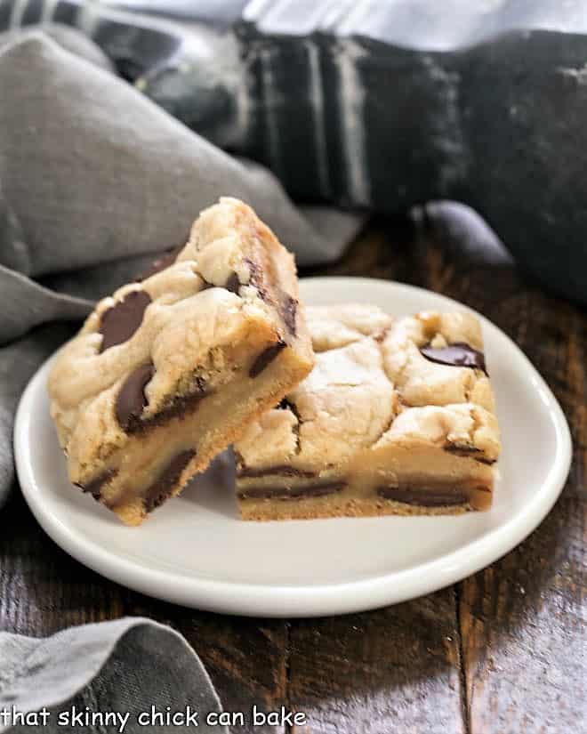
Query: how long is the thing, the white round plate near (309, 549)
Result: 5.4 inches
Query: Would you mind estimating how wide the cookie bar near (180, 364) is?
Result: 2.0 inches
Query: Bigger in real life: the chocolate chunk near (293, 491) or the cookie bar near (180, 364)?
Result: The cookie bar
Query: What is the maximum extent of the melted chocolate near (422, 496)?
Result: 1.0 inches
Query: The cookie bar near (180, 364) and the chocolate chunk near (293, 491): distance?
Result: 1.9 inches
